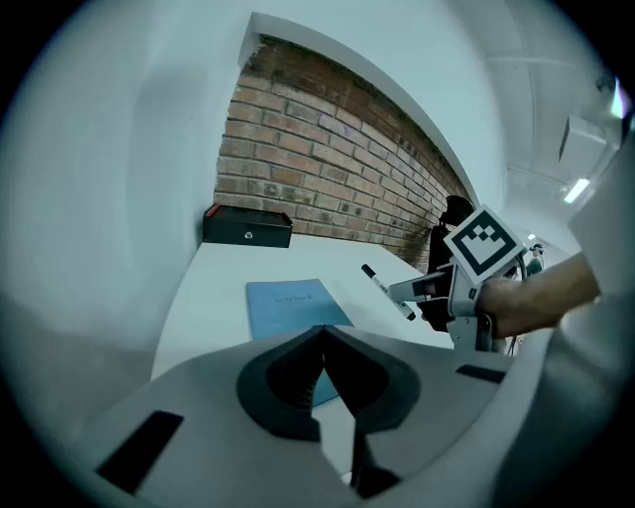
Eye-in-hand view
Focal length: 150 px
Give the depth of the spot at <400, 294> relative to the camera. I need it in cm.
20.3 cm
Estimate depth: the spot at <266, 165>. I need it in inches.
17.4 in
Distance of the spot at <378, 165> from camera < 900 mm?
yes
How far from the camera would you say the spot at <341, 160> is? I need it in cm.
53.6 cm
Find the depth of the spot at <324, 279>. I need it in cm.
35.5 cm
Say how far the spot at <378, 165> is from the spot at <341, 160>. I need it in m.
0.201 m
